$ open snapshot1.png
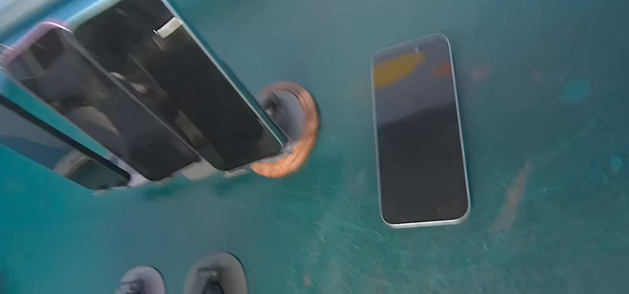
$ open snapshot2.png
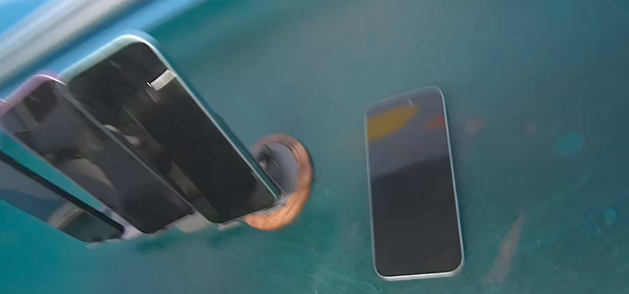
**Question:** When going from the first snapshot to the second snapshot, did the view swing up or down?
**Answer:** Up

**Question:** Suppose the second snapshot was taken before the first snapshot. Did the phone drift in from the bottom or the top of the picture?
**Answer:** The bottom

